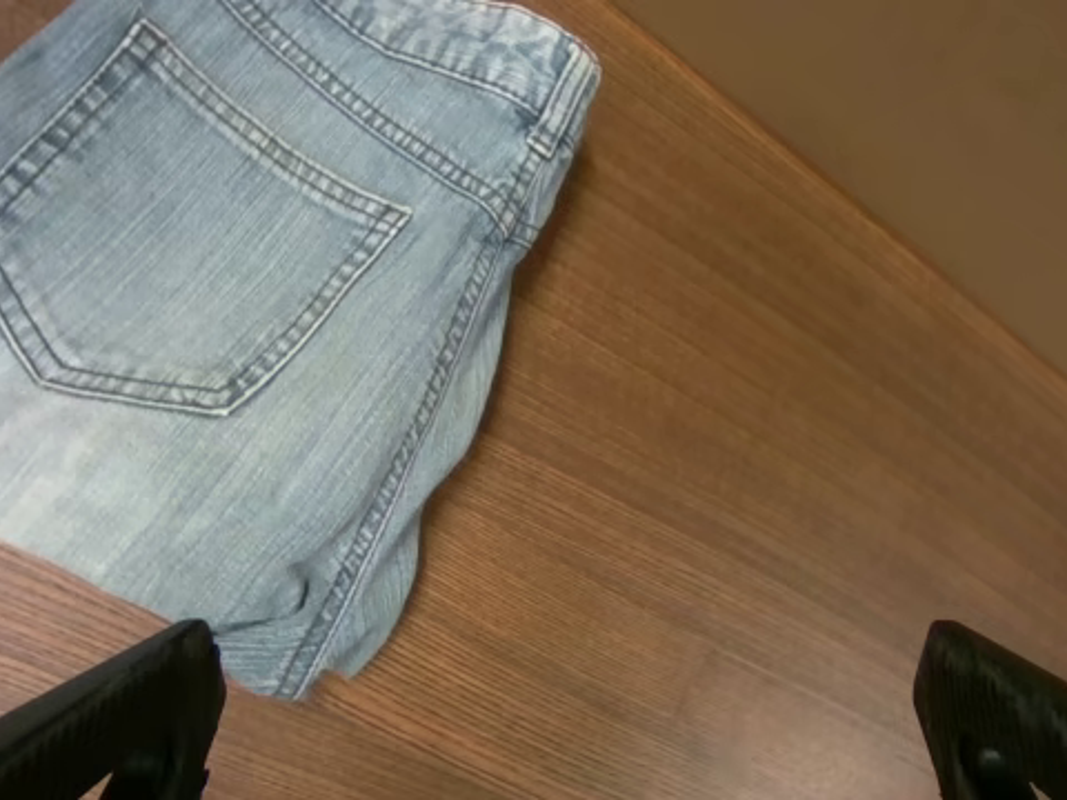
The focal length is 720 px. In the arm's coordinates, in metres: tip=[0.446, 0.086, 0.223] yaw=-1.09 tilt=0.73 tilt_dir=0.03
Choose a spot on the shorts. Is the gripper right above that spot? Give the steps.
Shorts: pixel (198, 334)
Going straight down, the gripper lands at: (382, 577)
Offset right in the image ~ -0.074 m
Offset up in the image ~ 0.090 m
Image right, in the arm's axes = (cos(yaw), sin(yaw)) = (cos(-1.09), sin(-1.09)) = (0.462, -0.887)
Image up, in the arm's axes = (-sin(yaw), cos(yaw)) = (0.887, 0.462)
Move = offset right * image right + offset up * image up = -0.074 * (0.462, -0.887) + 0.090 * (0.887, 0.462) = (0.046, 0.107) m
Goal = tip + move = (0.446, 0.086) + (0.046, 0.107) = (0.492, 0.193) m
Length of the move = sqrt(0.046**2 + 0.107**2) = 0.116 m
Lined up (within 0.02 m)? 0.116 >= 0.02, so no
